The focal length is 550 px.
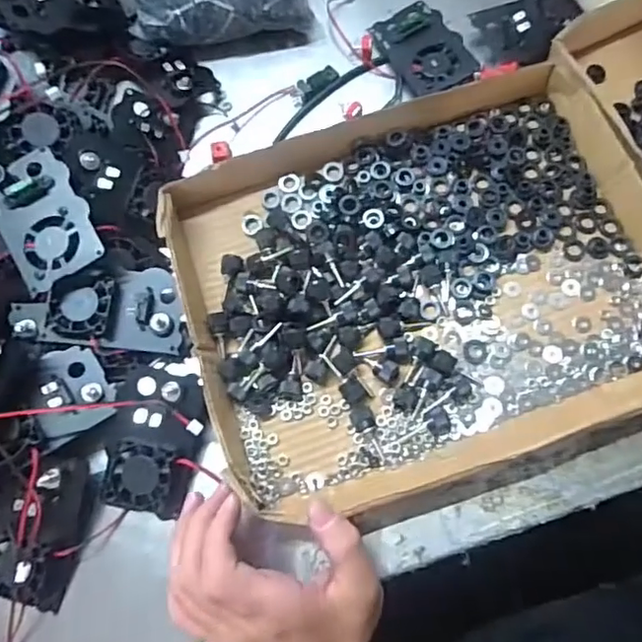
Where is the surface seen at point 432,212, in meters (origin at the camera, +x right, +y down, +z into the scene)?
(0.082, -0.079, 0.394)

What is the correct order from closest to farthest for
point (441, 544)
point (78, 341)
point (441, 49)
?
point (441, 544)
point (78, 341)
point (441, 49)

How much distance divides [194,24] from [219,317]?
0.24 meters

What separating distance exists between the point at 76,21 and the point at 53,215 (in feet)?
0.54

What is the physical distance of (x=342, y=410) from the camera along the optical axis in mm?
369

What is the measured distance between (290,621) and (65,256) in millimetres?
258

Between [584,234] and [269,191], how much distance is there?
23.0 cm

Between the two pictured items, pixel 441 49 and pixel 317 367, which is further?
pixel 441 49

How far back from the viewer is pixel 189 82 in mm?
434

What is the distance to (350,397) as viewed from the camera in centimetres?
36.2

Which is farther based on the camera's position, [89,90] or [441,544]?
[89,90]

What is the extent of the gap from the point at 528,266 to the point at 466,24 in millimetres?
220

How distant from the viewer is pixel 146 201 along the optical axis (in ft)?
1.32

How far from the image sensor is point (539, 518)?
1.123 ft

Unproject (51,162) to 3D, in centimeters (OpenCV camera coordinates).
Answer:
(-18.0, -10.7, 37.7)

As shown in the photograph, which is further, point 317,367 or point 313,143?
point 313,143

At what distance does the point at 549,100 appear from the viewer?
0.41 metres

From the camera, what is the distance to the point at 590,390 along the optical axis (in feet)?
1.15

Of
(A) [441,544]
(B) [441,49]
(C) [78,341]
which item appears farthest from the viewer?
(B) [441,49]

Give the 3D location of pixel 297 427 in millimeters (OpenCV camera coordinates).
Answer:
(-15, 70, 371)

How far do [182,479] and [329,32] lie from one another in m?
0.37

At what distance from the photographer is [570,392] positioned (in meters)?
0.35

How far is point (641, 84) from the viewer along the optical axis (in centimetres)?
40.2
